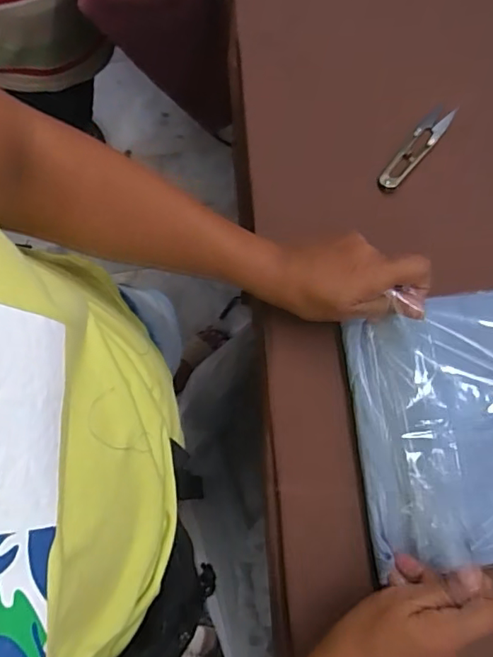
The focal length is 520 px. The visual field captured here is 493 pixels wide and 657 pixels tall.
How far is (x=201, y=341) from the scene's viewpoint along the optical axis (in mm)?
1294

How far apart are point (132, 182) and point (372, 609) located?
329 mm

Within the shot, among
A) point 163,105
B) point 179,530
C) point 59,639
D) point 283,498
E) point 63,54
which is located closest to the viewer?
point 59,639

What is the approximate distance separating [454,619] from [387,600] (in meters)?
0.042

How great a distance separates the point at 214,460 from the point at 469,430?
1.079ft

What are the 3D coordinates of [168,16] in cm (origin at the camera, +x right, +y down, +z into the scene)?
(-8.6, -34.7, 56.2)

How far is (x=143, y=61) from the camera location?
64.4cm

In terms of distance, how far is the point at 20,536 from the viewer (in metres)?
0.183

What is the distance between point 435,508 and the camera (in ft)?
1.333

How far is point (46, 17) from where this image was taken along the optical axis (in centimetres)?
64.2

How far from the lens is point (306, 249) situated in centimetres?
41.3

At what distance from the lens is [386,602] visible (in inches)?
14.28

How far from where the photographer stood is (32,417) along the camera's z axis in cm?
18.0

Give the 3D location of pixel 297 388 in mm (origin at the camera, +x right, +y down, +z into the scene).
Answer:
(44, 51, 452)

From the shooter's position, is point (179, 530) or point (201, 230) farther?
point (201, 230)

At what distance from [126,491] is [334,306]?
204mm

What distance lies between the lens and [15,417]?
174 millimetres

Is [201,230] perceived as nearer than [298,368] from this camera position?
Yes

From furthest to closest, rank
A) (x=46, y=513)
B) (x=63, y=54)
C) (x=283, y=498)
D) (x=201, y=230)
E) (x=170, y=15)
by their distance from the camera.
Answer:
(x=63, y=54) > (x=170, y=15) > (x=283, y=498) > (x=201, y=230) > (x=46, y=513)

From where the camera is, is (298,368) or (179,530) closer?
(179,530)

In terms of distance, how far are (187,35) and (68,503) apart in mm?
533

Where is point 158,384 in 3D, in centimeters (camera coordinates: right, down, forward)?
(-6.1, 3.8, 36.2)

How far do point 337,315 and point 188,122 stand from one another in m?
1.260
